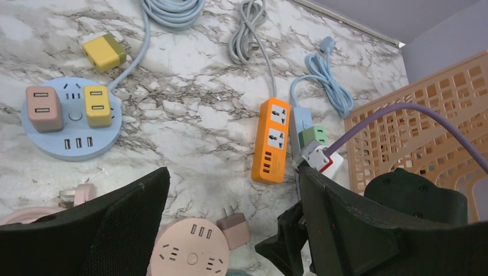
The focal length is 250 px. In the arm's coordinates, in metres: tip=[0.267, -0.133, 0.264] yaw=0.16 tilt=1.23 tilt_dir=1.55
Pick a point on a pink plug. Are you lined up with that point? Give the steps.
Pink plug: pixel (75, 196)
Going straight down, the gripper lands at: (160, 202)
Error right in the image ≈ -0.102 m
Error up in the image ≈ 0.000 m
Image right, in the arm's axes = (cos(yaw), sin(yaw)) = (cos(0.16), sin(0.16)) = (0.987, 0.159)
Image up, in the arm's axes = (-sin(yaw), cos(yaw)) = (-0.159, 0.987)
Move = error right × image right + error up × image up = -0.102 × (0.987, 0.159) + 0.000 × (-0.159, 0.987) = (-0.101, -0.016) m
Target = tip + move = (0.267, -0.133) + (-0.101, -0.016) = (0.166, -0.149) m
Distance to move = √((-0.101)² + (-0.016)²) = 0.102 m
Lined up (within 0.02 m)? 0.102 ≥ 0.02, so no
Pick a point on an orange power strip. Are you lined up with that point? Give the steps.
Orange power strip: pixel (271, 135)
Going straight down, the gripper lands at: (160, 202)
Error right in the image ≈ 0.175 m
Error up in the image ≈ 0.121 m
Image right, in the arm's axes = (cos(yaw), sin(yaw)) = (cos(0.16), sin(0.16)) = (0.987, 0.159)
Image up, in the arm's axes = (-sin(yaw), cos(yaw)) = (-0.159, 0.987)
Move = error right × image right + error up × image up = 0.175 × (0.987, 0.159) + 0.121 × (-0.159, 0.987) = (0.153, 0.147) m
Target = tip + move = (0.267, -0.133) + (0.153, 0.147) = (0.420, 0.014) m
Distance to move = √(0.153² + 0.147²) = 0.212 m
Lined up (within 0.02 m)? 0.212 ≥ 0.02, so no
